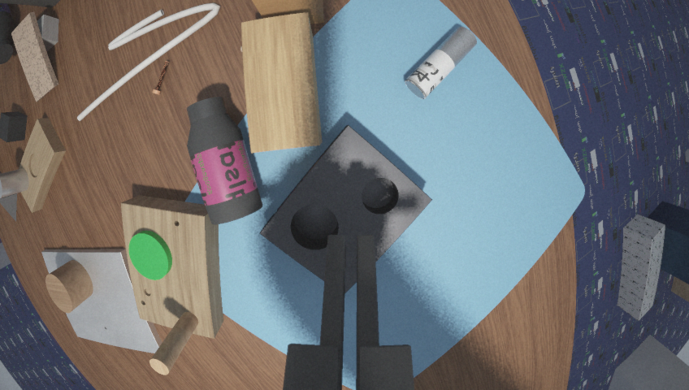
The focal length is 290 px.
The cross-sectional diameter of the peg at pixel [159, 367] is 0.017 m.
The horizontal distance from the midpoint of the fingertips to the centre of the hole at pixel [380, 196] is 0.028 m.
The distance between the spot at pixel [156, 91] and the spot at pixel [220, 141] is 0.097 m.
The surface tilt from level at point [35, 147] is 0 degrees.
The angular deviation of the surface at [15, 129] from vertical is 0 degrees.
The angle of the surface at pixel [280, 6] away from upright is 0 degrees.
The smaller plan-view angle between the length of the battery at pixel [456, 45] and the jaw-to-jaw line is 47 degrees.
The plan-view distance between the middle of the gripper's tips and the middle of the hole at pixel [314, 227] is 0.026 m.
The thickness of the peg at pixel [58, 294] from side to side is 0.050 m.
